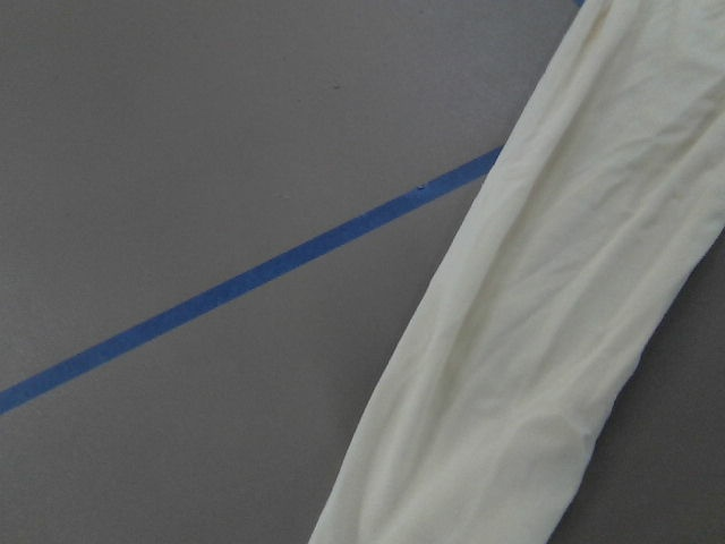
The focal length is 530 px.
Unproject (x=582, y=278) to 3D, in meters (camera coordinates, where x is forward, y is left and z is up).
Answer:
(0.224, -0.093, -0.001)

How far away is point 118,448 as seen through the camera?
0.720ft

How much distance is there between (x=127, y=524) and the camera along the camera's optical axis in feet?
0.68

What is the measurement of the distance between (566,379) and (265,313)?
0.13m

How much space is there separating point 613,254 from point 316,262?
0.13 meters

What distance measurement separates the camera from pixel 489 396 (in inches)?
8.24

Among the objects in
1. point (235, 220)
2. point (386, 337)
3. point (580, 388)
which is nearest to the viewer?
point (580, 388)

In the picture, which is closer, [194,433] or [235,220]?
[194,433]

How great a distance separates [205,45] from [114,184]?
9.8 cm

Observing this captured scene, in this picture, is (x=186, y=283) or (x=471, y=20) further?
(x=471, y=20)

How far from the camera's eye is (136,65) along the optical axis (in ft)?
0.99

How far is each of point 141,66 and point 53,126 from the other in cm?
5.9

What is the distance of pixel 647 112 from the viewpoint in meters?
0.25

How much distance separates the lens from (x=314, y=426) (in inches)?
8.47

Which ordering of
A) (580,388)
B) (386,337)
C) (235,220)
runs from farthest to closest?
(235,220) → (386,337) → (580,388)

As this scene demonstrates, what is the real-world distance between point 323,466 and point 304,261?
0.09 m

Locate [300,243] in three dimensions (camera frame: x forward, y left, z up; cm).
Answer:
(24.8, 2.9, 1.5)

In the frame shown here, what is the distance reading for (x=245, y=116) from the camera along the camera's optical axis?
0.919 ft

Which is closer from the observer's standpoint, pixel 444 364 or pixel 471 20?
pixel 444 364

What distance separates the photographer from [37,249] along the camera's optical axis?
261 mm

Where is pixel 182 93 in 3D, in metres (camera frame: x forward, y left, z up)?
(0.290, 0.099, 0.100)

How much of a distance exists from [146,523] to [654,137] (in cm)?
27.8

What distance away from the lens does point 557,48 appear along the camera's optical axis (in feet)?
0.90
